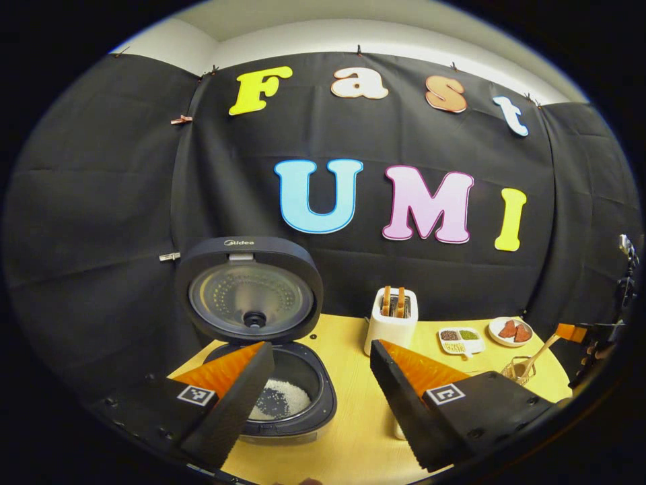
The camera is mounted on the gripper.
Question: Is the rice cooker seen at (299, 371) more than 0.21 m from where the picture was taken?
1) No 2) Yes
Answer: 2

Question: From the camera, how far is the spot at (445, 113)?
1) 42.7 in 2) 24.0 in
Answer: 2

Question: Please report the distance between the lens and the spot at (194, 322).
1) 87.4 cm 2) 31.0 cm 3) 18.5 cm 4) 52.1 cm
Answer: 2

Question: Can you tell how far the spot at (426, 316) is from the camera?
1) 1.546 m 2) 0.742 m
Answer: 2

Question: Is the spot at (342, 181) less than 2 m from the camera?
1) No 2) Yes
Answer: 2

